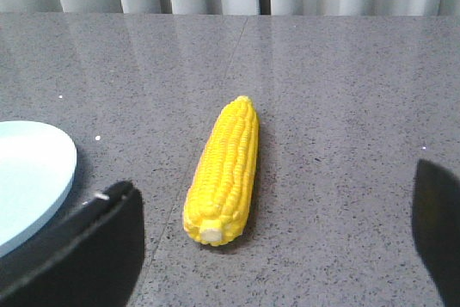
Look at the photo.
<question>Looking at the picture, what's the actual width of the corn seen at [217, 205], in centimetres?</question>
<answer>Approximately 4.7 centimetres.</answer>
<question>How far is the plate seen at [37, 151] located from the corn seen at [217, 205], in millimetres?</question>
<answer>About 227 millimetres.</answer>
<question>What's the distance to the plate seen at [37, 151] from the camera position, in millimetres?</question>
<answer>It's about 423 millimetres away.</answer>
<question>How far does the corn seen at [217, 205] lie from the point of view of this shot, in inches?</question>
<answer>12.0 inches, roughly.</answer>
